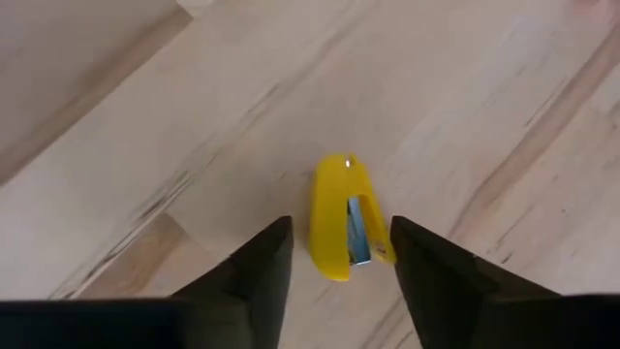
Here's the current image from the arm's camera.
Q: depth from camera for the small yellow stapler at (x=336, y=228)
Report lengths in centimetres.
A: 9.4 centimetres
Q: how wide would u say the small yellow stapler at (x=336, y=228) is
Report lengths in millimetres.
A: 24 millimetres
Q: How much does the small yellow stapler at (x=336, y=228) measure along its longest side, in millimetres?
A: 35 millimetres
